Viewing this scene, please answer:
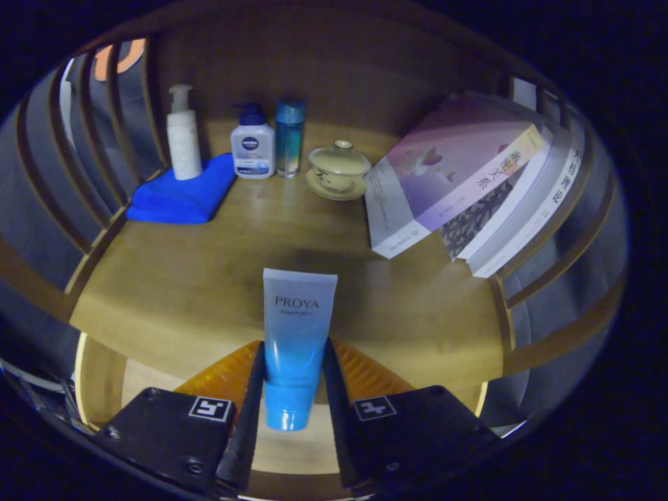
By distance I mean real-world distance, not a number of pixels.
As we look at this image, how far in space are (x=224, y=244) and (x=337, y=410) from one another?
215 millimetres

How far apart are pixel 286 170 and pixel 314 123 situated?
95 millimetres

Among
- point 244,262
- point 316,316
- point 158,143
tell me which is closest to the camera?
point 316,316

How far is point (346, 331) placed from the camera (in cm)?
18.5

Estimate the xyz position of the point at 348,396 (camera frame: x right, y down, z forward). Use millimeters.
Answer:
(9, 68, 73)

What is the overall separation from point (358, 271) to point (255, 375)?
0.527 ft

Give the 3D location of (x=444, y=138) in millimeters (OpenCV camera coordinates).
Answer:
(125, -136, 189)

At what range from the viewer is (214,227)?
23.6cm

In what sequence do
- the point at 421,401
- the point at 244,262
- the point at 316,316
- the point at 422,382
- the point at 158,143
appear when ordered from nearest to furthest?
the point at 421,401 < the point at 316,316 < the point at 422,382 < the point at 244,262 < the point at 158,143

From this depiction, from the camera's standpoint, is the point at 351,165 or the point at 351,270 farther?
the point at 351,165

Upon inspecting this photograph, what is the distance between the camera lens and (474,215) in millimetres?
229

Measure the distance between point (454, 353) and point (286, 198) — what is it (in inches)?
11.77

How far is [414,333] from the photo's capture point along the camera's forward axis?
0.634ft

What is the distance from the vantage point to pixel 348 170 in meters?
0.255

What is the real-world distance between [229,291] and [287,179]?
0.711 feet

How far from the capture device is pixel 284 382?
110 millimetres

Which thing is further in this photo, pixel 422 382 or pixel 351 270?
pixel 351 270

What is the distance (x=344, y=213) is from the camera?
289 millimetres

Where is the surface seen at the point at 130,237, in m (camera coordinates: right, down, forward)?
(-0.257, -0.021, 0.197)

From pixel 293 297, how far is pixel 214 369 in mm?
65

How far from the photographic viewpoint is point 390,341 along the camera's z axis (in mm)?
185

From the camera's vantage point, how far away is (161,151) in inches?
9.99

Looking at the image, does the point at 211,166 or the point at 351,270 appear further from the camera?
the point at 211,166
